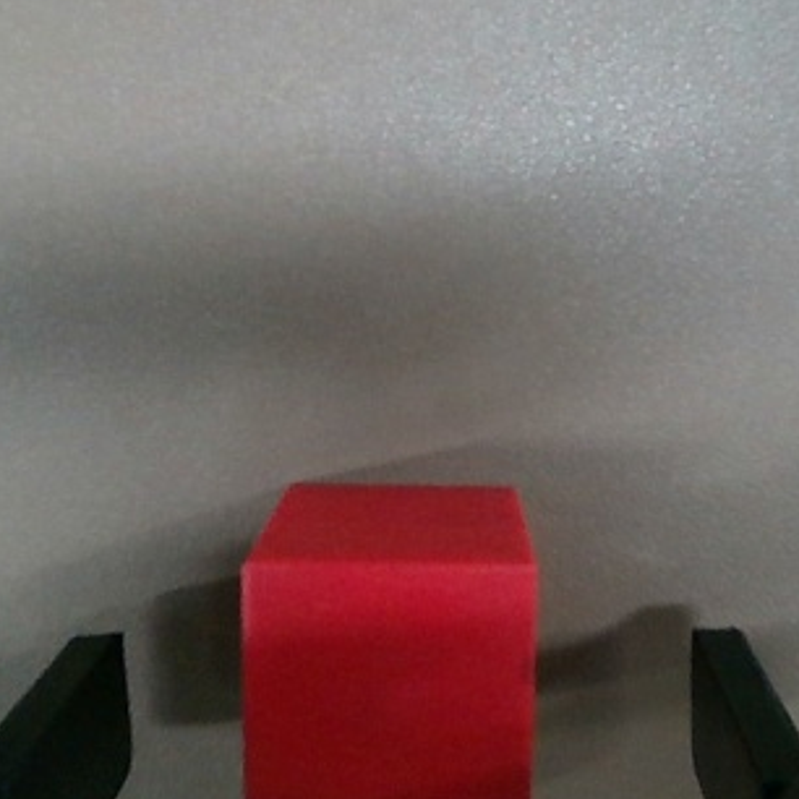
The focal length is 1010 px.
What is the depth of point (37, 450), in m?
0.150
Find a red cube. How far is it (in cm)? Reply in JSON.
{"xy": [392, 596], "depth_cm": 12.5}
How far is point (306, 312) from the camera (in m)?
0.150
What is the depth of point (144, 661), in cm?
15.3
